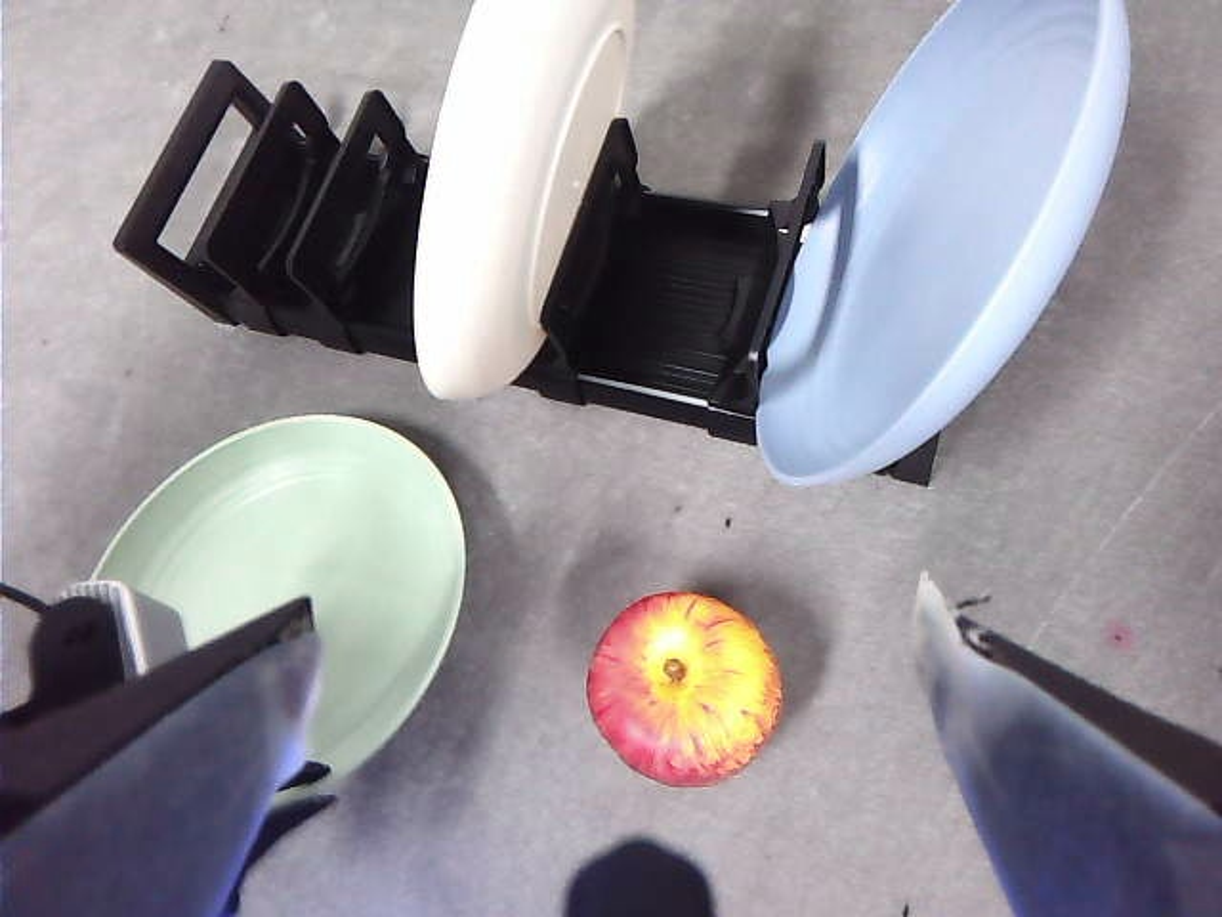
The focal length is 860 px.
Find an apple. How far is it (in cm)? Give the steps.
Location: (684, 677)
Edge pixels: (602, 640), (766, 738)
Size in the image = sqrt((766 - 602)**2 + (738 - 640)**2) = 191 px
Physical size ~ 6.9 cm
Distance = focal length * physical size / size in the image = 860 * 6.9 / 191 = 31.1 cm
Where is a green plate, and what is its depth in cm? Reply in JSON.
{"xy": [329, 511], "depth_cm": 43.8}
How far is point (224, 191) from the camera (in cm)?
44.3
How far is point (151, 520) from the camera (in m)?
0.44
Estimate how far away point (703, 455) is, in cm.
40.4
